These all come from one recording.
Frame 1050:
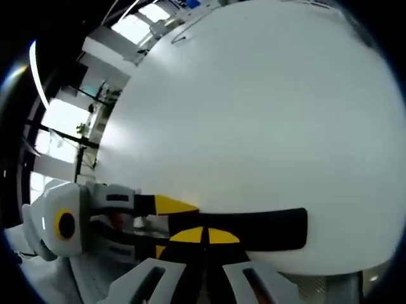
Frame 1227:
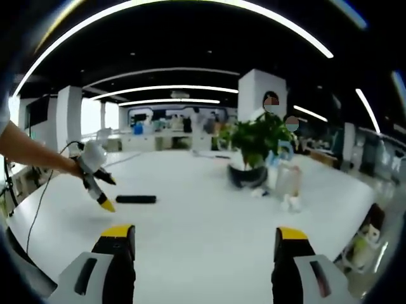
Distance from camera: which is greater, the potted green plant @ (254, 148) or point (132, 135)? point (132, 135)
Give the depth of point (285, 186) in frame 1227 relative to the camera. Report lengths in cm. approx. 41.0 centimeters
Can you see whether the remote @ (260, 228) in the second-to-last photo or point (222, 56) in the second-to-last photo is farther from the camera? point (222, 56) in the second-to-last photo
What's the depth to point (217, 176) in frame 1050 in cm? approx. 15.2 centimeters
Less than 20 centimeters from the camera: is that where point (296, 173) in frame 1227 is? no
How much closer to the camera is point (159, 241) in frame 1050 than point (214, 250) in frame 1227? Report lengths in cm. 11.8 centimeters
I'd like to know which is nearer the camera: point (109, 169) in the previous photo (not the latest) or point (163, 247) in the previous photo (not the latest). point (163, 247) in the previous photo (not the latest)
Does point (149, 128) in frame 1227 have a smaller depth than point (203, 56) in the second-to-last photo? no
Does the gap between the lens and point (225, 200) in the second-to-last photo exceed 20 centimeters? no
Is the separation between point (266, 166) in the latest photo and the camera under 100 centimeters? yes
